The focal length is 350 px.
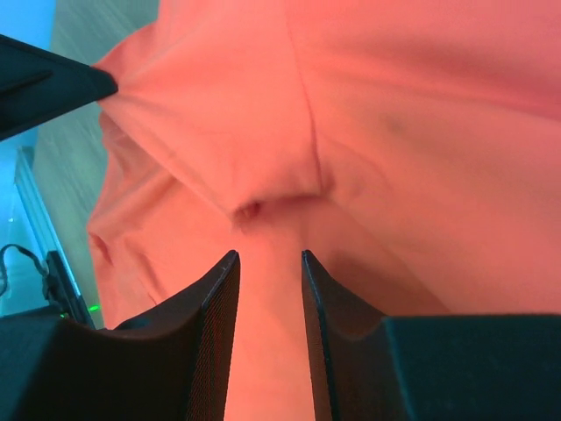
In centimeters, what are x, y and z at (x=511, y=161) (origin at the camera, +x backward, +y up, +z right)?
(-11.1, 1.6, 7.4)

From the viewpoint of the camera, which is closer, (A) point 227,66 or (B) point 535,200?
(B) point 535,200

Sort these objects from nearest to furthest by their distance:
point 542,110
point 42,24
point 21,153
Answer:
1. point 542,110
2. point 42,24
3. point 21,153

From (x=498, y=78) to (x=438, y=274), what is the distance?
0.071m

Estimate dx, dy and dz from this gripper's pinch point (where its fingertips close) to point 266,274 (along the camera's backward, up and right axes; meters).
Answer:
(-0.042, -0.015, -0.003)

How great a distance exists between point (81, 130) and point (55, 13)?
0.140m

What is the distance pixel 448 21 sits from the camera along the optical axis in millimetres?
118

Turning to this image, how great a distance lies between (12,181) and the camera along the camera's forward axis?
0.556 m

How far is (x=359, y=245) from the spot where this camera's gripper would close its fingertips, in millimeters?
40

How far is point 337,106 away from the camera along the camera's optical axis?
0.473 feet

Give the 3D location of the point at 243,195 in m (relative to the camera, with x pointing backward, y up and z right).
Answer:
(-0.165, 0.008, -0.019)

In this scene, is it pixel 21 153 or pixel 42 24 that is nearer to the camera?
pixel 42 24

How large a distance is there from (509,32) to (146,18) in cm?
24.0

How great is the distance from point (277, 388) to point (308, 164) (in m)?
0.128

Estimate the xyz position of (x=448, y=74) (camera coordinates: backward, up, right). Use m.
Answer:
(-0.122, 0.049, 0.059)

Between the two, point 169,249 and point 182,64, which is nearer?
point 182,64

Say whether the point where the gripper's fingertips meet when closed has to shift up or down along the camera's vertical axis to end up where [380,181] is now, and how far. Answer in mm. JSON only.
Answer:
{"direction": "up", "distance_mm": 32}

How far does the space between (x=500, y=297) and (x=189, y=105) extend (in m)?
0.171

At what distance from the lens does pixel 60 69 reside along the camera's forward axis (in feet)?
0.681

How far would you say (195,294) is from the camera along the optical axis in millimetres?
96

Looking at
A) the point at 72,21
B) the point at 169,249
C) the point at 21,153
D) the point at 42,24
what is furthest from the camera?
the point at 21,153

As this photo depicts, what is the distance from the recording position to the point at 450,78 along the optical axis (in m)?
0.122

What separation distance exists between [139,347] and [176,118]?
16.8cm

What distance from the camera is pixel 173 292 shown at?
10.15 inches

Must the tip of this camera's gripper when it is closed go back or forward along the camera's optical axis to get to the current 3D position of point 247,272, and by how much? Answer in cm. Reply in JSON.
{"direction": "forward", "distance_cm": 5.2}

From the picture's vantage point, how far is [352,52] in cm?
13.9

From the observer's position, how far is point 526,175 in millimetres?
108
